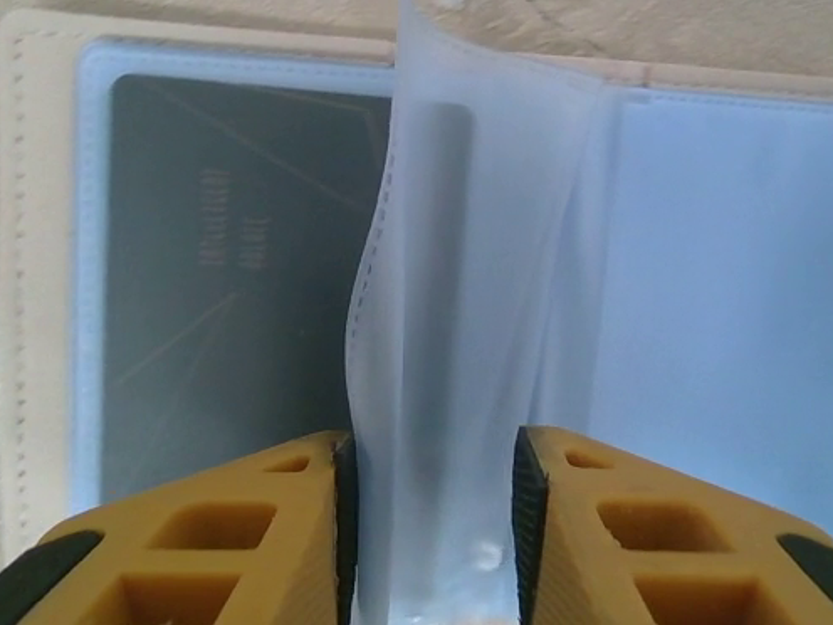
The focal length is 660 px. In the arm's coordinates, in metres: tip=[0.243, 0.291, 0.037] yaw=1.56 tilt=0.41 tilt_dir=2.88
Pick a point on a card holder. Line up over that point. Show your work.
Card holder: at (741, 328)
Going straight down, the gripper lands at: (430, 420)
Offset right in the picture ~ 0.058 m
Offset up in the picture ~ 0.012 m
Picture right, in the arm's axes = (cos(yaw), sin(yaw)) = (cos(1.56), sin(1.56)) = (0.011, 1.000)
Picture up, in the arm's axes = (-sin(yaw), cos(yaw)) = (-1.000, 0.011)
Move = offset right * picture right + offset up * picture up = 0.058 * (0.011, 1.000) + 0.012 * (-1.000, 0.011) = (-0.011, 0.058) m
Goal = tip + move = (0.243, 0.291) + (-0.011, 0.058) = (0.232, 0.349) m
Distance to move = sqrt((-0.011)**2 + 0.058**2) = 0.059 m
Already lined up (within 0.02 m)? 0.059 >= 0.02, so no
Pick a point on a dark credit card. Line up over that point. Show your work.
Dark credit card: at (222, 309)
Going straight down, the gripper lands at: (430, 420)
Offset right in the picture ~ -0.035 m
Offset up in the picture ~ 0.018 m
Picture right, in the arm's axes = (cos(yaw), sin(yaw)) = (cos(1.56), sin(1.56)) = (0.011, 1.000)
Picture up, in the arm's axes = (-sin(yaw), cos(yaw)) = (-1.000, 0.011)
Move = offset right * picture right + offset up * picture up = -0.035 * (0.011, 1.000) + 0.018 * (-1.000, 0.011) = (-0.018, -0.035) m
Goal = tip + move = (0.243, 0.291) + (-0.018, -0.035) = (0.225, 0.256) m
Distance to move = sqrt((-0.018)**2 + (-0.035)**2) = 0.039 m
Already lined up (within 0.02 m)? 0.039 >= 0.02, so no
